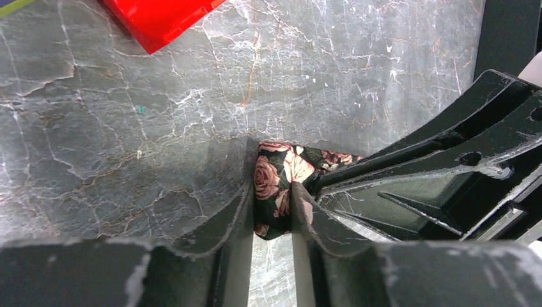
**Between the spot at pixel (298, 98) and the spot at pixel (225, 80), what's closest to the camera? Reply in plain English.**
Should be the spot at pixel (225, 80).

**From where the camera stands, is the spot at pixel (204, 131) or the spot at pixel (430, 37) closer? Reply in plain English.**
It looks like the spot at pixel (204, 131) is nearer.

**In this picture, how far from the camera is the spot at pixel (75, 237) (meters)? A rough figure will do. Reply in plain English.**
Its depth is about 0.10 m.

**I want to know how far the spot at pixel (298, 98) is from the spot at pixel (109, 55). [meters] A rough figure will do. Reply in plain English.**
Close to 0.11 m.

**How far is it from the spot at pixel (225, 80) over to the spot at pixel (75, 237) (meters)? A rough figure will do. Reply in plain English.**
It's about 0.09 m.

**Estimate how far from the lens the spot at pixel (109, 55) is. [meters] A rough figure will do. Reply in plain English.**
I'd say 0.11 m.

